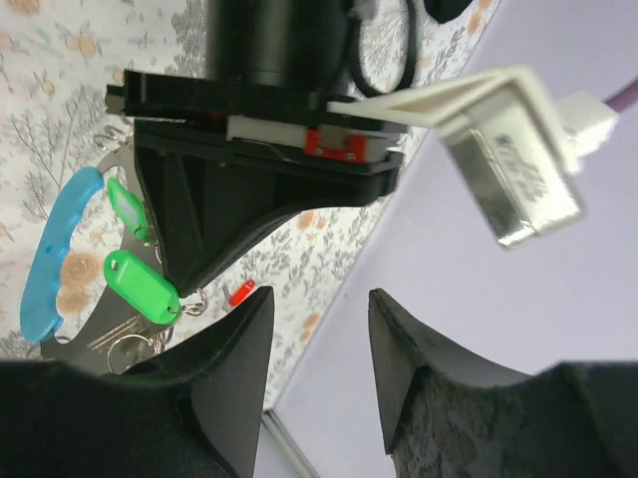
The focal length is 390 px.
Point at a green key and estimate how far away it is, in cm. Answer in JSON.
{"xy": [134, 281], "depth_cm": 19.0}
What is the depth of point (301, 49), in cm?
12.8
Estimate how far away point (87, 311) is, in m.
0.43
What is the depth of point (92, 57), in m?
0.30
